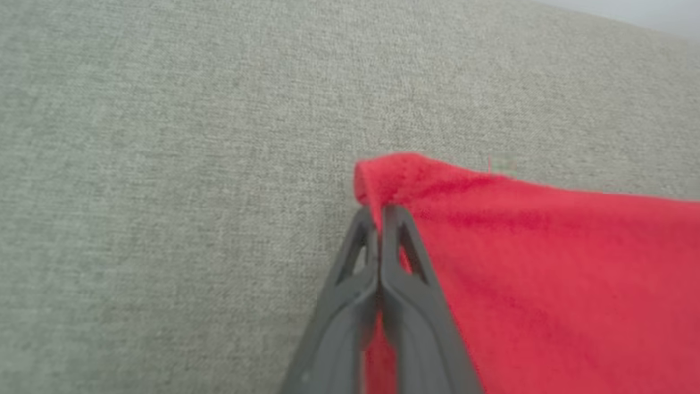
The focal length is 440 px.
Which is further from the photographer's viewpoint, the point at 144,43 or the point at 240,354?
the point at 144,43

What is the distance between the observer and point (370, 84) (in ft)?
0.512

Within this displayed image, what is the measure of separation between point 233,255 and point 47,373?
45 millimetres

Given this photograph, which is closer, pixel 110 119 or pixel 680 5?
pixel 110 119

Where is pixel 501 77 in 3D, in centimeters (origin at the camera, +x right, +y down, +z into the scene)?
(6.2, -4.9, 17.3)

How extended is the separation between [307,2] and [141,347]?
14.2 centimetres

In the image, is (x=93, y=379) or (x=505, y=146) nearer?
(x=93, y=379)

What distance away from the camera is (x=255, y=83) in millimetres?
146

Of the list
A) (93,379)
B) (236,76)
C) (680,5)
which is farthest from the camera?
(680,5)

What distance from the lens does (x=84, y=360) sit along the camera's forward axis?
0.320 feet

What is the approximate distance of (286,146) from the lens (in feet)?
0.440

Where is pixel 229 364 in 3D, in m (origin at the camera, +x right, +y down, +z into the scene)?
(-0.027, 0.038, 0.102)

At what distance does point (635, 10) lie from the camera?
0.410 m

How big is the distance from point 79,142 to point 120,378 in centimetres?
6.6

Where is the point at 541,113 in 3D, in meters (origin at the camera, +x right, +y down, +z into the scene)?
(0.074, -0.033, 0.165)

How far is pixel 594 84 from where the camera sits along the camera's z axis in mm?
184

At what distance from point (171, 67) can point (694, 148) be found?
0.676 feet

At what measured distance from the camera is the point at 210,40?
0.154 metres

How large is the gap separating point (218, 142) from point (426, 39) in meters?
0.099

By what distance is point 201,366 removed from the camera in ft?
0.331

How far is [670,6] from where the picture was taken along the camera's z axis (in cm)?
40.6

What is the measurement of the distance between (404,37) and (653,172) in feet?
0.362

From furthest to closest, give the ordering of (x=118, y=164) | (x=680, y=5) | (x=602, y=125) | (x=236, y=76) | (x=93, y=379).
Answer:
(x=680, y=5)
(x=602, y=125)
(x=236, y=76)
(x=118, y=164)
(x=93, y=379)
